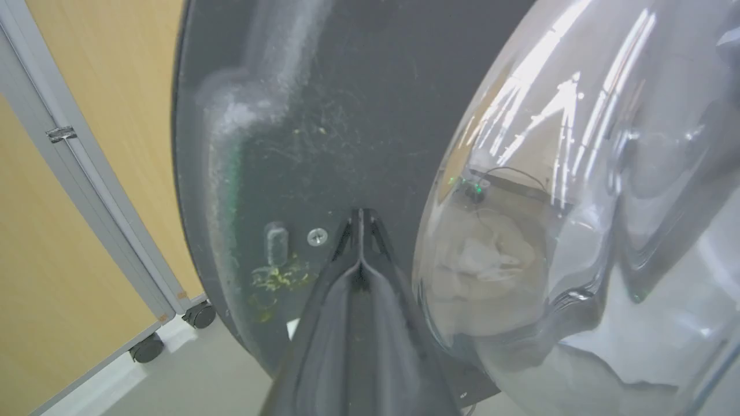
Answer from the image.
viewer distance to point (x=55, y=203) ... 0.48 meters.
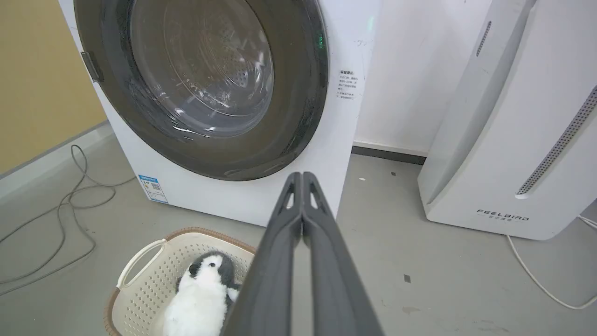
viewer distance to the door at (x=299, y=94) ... 0.38 meters.
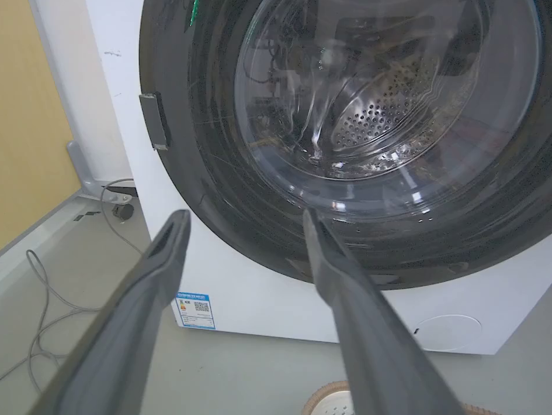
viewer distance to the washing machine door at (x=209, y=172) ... 0.34 meters.
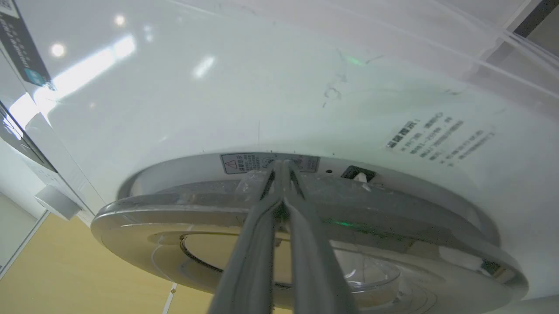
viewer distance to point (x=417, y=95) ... 0.10 meters.
